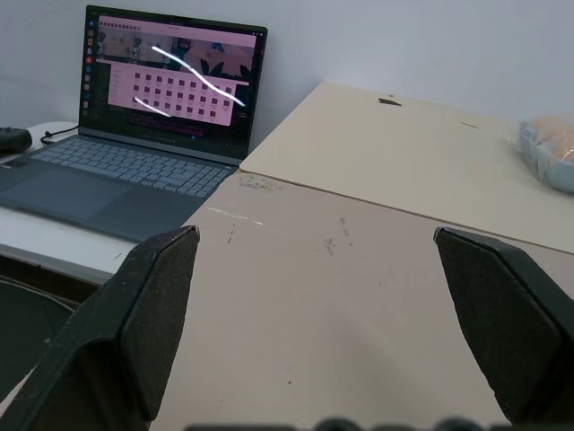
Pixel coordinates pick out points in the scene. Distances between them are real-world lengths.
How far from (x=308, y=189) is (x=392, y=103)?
37.1 centimetres

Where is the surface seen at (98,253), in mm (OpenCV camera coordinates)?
(-209, 42, 389)

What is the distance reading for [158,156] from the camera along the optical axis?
607 mm

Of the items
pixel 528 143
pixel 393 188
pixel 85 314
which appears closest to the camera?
pixel 85 314

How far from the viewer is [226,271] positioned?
17.7 cm

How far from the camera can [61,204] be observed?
445 mm

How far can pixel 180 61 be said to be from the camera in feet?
2.02

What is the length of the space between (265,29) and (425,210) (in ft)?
1.52

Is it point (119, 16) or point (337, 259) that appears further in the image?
point (119, 16)

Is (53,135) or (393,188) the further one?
(53,135)

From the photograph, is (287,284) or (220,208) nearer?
(287,284)

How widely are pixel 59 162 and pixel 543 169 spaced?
0.63 m

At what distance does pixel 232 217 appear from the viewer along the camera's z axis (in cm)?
22.3

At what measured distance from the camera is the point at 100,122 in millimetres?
649

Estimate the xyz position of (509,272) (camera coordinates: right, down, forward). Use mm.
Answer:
(45, 12, 71)

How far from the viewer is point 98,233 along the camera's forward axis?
416 millimetres

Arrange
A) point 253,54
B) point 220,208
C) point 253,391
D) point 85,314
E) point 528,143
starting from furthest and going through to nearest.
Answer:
1. point 253,54
2. point 528,143
3. point 220,208
4. point 253,391
5. point 85,314

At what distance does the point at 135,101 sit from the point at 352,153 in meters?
0.46

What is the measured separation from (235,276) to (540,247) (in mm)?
217

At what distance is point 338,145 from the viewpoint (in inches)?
14.50

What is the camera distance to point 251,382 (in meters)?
0.13

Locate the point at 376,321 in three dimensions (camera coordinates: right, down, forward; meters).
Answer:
(0.041, 0.049, 0.163)

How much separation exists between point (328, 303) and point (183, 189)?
401 millimetres
